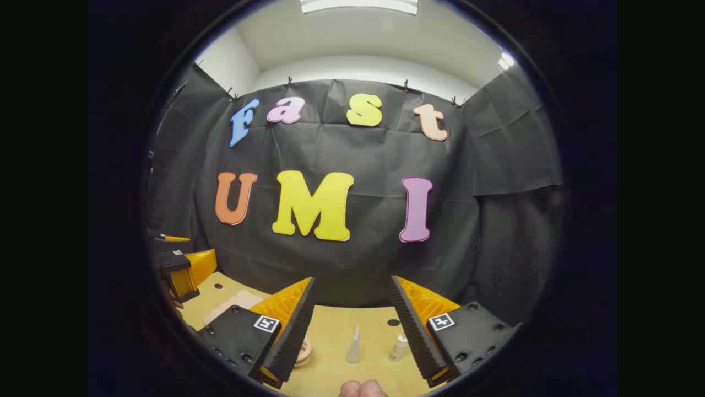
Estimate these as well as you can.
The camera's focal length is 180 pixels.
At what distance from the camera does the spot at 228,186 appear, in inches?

28.9 inches

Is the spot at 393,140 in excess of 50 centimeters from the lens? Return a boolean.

True

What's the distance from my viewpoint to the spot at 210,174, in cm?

69.8 centimeters

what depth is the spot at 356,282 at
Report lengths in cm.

75.3 centimeters

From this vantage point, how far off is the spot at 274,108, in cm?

74.2 centimeters

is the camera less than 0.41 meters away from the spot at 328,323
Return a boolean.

False

